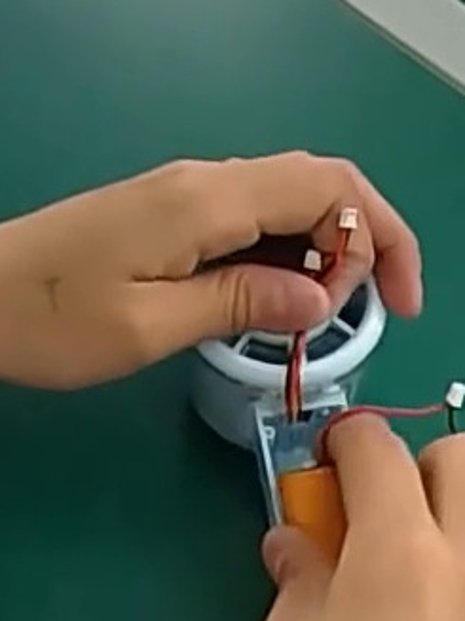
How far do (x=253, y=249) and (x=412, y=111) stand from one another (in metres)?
0.197

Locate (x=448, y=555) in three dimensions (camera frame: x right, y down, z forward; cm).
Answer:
(4.2, 4.8, 22.8)

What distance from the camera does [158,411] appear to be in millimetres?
362

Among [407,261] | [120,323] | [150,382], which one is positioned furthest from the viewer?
[150,382]

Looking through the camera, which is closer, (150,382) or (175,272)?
(175,272)

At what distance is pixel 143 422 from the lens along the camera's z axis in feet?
1.185

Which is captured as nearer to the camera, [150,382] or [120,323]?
[120,323]

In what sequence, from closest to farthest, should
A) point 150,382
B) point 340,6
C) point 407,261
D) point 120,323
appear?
1. point 120,323
2. point 407,261
3. point 150,382
4. point 340,6

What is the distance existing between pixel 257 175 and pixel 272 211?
1.3cm

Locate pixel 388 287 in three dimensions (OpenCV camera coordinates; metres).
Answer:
(0.043, -0.007, 0.310)

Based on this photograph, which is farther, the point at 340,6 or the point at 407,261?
the point at 340,6

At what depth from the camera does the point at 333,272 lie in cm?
29.2

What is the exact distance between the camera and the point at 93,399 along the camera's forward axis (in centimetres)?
36.6

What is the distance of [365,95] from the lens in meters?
0.478

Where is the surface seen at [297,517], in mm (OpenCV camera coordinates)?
(16, 51, 288)

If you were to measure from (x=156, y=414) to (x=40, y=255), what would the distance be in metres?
0.100

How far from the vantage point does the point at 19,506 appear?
0.347 metres

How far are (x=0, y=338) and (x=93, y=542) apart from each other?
8.8 cm

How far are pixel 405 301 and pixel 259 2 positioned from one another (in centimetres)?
23.7

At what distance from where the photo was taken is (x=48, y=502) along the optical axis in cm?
34.9

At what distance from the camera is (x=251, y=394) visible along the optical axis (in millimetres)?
307

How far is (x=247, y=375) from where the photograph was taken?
0.990ft

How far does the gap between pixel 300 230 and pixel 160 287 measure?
0.040 meters
